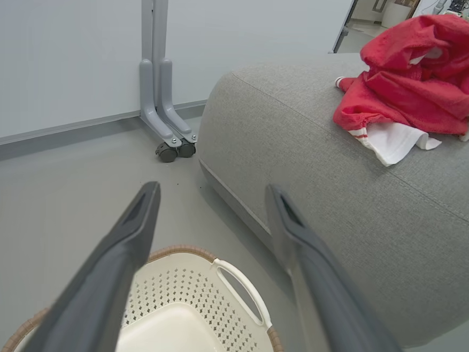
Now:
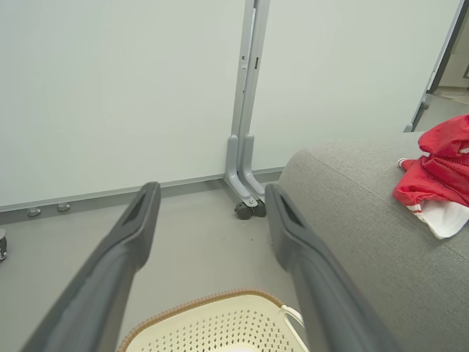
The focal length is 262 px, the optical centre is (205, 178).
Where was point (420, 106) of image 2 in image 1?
[341, 32]
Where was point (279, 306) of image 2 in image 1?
[211, 261]
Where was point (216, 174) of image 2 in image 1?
[131, 112]
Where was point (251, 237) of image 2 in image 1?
[176, 182]
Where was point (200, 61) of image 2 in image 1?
out of view
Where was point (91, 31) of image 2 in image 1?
out of view
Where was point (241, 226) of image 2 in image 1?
[166, 170]
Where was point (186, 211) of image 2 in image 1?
[97, 160]
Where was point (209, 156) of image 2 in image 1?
[120, 90]
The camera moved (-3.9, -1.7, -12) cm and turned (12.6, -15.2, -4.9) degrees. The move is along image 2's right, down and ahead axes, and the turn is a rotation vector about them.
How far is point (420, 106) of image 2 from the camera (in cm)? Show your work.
Same point in image 1: (341, 32)
Lens distortion: too large to triangulate
Depth by eye ≈ 126.5 cm
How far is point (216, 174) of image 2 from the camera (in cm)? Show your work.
Same point in image 1: (131, 112)
Lens distortion: small
With the camera's turn undone = (131, 112) rotated by (-12.6, 15.2, 4.9) degrees = (207, 170)
Shift in x = 207 - 216 = -9 px, too small to triangulate
Depth by eye ≈ 99.7 cm
